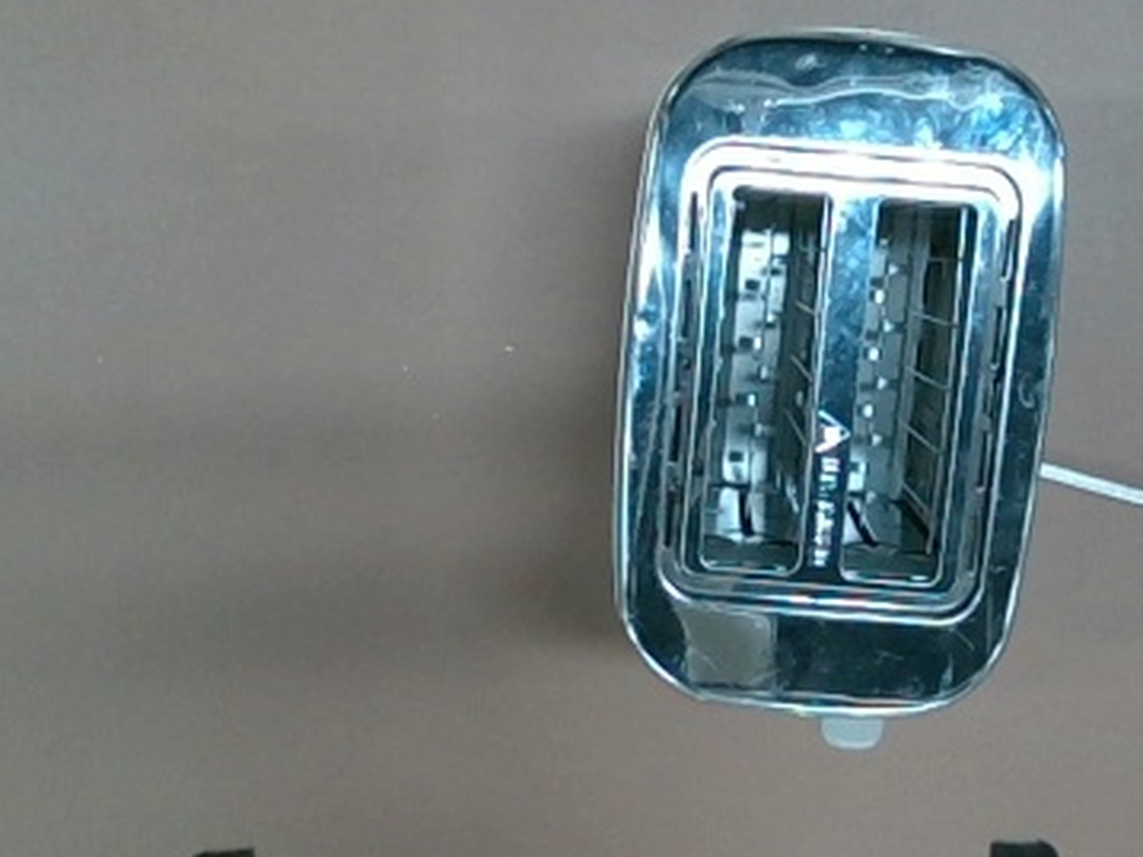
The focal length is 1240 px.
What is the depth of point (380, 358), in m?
0.621
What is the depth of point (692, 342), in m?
0.441
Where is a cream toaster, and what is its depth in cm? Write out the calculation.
Position in the image: (845, 415)
Edges: (803, 710), (867, 34)
Apparent size = sqrt((867 - 803)^2 + (710 - 34)^2) = 679 px
True size ≈ 24.6 cm
Distance from the camera = focal length * true size / apparent size = 1240 * 24.6 / 679 = 44.9 cm
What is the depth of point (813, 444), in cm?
44.7
